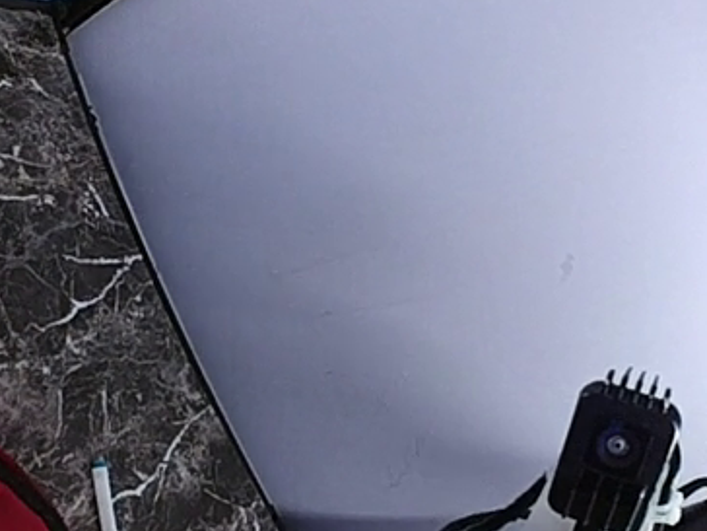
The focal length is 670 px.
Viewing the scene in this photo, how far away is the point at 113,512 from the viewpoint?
0.51 meters

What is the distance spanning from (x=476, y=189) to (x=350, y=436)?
1.020 feet

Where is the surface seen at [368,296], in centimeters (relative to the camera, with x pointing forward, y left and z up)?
(70.5, -1.5, -3.3)

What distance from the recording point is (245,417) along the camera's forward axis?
2.539 feet

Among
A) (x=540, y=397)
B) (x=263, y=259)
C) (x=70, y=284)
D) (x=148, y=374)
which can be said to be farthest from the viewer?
(x=263, y=259)

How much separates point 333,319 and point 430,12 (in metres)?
0.34

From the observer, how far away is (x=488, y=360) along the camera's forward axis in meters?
0.68

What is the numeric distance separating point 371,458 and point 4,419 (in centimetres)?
42.2

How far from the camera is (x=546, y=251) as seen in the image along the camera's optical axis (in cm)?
64.5

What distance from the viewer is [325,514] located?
77.2cm

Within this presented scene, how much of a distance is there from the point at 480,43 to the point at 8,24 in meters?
0.48

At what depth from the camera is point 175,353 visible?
0.67 m

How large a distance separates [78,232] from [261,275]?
0.697 feet

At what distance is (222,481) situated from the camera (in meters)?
0.65

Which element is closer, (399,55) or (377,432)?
(399,55)

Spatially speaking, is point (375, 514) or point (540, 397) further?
point (375, 514)

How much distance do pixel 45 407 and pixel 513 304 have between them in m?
0.45

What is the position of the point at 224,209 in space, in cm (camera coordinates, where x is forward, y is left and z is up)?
(73.1, 14.4, 6.2)

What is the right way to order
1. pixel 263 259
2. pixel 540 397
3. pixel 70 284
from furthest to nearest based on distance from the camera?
pixel 263 259
pixel 540 397
pixel 70 284

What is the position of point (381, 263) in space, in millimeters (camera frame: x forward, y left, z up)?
(694, -29, 2)

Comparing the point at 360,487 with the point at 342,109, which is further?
the point at 360,487

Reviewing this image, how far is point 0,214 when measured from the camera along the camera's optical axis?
51.6cm

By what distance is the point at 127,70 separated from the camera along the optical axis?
734 mm
